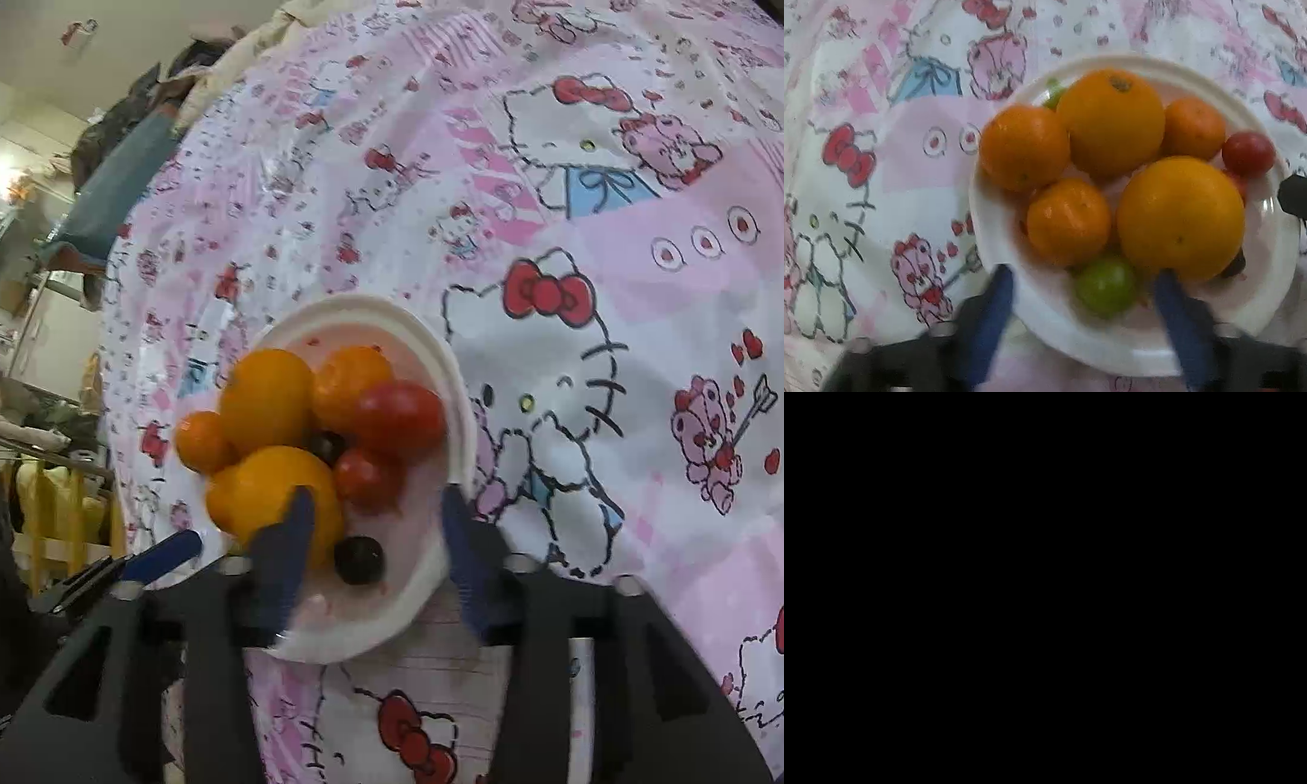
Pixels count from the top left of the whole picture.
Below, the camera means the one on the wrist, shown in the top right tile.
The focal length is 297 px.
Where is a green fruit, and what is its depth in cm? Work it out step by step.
Pixel: (1106, 283)
Edges: (1078, 302), (1136, 271)
Size in the image = sqrt((1136 - 1078)^2 + (302 - 271)^2) = 66 px
True size: about 3.2 cm
Depth = focal length * true size / size in the image = 297 * 3.2 / 66 = 14.4 cm
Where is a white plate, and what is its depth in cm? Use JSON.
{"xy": [1131, 363], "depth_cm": 11.7}
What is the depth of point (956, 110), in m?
0.162
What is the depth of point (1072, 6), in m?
0.202
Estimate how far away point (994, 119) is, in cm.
12.8
